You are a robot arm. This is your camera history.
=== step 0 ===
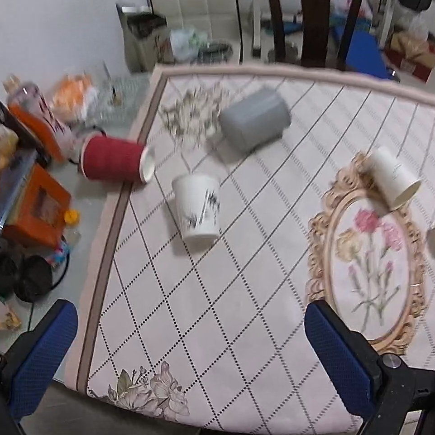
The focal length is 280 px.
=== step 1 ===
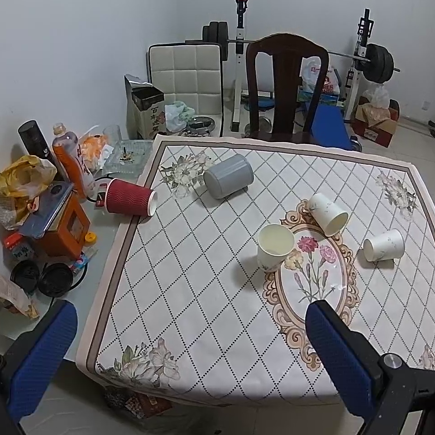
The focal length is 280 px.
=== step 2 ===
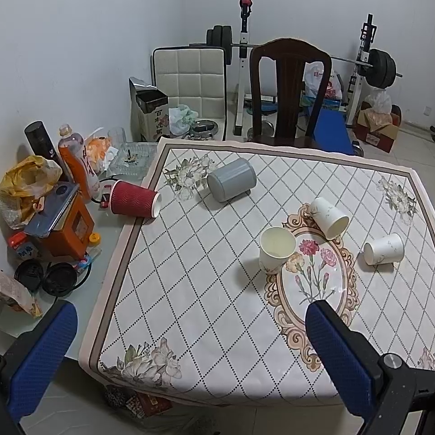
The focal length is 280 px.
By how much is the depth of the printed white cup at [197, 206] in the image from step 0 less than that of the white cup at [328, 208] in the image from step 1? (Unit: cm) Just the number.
19.8
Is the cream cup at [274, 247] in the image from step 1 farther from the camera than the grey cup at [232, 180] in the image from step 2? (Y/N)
N
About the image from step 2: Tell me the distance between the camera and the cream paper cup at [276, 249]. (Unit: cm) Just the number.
51.7
